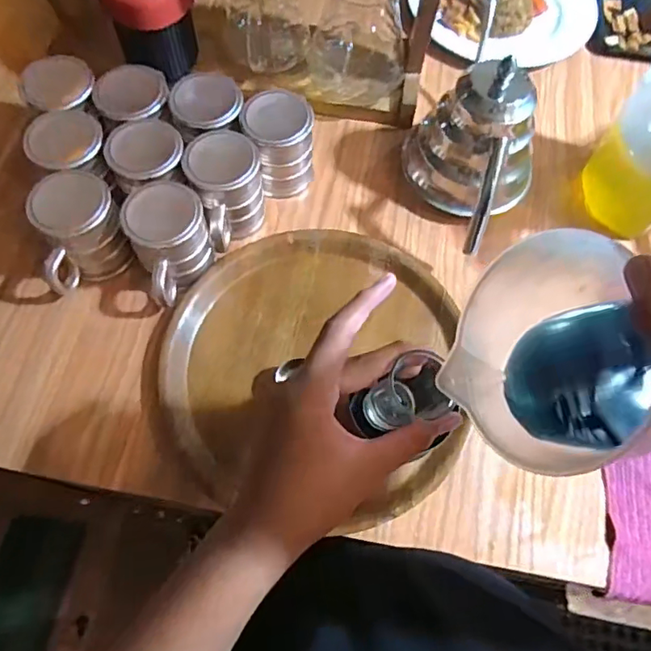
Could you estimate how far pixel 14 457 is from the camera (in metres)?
0.461

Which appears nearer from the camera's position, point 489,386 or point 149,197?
point 489,386

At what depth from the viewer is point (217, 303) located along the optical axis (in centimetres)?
52.1

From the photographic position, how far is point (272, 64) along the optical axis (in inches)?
24.52

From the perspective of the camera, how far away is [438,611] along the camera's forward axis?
0.317m

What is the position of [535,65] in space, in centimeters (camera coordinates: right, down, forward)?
(27.4, -33.9, 68.5)

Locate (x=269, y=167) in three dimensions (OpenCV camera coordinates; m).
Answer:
(-0.060, -0.169, 0.560)

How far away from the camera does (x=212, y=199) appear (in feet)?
1.669

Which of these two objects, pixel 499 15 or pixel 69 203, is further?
pixel 499 15

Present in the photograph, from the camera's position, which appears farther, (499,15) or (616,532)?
(499,15)

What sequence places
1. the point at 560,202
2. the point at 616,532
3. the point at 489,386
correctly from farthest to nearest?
the point at 560,202 > the point at 616,532 > the point at 489,386

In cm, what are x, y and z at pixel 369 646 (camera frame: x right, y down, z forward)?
(2.4, 17.7, 28.8)

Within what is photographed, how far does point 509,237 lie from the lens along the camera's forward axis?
1.910 ft

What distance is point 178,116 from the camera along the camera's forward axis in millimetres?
520

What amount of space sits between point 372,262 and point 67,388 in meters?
0.323

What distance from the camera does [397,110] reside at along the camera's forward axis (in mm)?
627

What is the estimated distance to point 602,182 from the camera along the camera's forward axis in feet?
1.887

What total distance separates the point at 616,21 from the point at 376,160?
40.8cm

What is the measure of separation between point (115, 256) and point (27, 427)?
0.594ft

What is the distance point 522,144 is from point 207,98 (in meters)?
0.323

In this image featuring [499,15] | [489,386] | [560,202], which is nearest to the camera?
[489,386]

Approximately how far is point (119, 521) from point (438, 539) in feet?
2.134

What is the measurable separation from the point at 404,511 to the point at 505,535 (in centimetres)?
9.5
